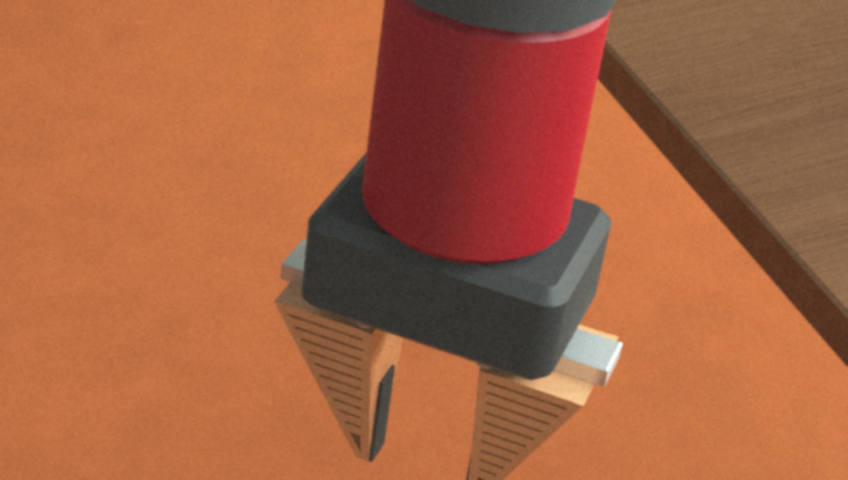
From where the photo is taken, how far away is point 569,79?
0.403m

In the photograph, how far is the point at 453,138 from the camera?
0.407 metres

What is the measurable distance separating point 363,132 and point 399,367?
41.3 centimetres

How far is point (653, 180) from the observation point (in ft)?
6.738

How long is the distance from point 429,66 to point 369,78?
5.932 feet

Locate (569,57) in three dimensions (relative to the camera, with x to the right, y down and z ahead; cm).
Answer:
(3.4, -4.2, 39.9)

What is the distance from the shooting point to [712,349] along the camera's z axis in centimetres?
183.2

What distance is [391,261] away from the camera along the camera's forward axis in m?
0.434

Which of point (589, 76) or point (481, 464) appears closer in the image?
point (589, 76)

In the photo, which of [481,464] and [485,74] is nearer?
[485,74]

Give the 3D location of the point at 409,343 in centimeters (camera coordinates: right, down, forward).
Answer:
(-1.5, 11.0, 182.5)

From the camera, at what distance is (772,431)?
1.742 m

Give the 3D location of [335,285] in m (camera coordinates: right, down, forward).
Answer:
(-0.023, 0.012, 0.445)

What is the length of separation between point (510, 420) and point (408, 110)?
0.324ft

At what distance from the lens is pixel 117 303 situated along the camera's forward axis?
1860 mm

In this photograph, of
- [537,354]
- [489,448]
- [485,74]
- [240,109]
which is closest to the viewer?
[485,74]

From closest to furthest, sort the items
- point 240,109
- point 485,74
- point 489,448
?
point 485,74, point 489,448, point 240,109

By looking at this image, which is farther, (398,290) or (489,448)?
(489,448)

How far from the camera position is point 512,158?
1.343ft

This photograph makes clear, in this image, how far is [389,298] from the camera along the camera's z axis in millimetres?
440

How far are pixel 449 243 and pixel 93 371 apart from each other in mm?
1407

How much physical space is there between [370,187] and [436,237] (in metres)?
0.024

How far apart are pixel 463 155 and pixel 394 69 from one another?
0.026 m
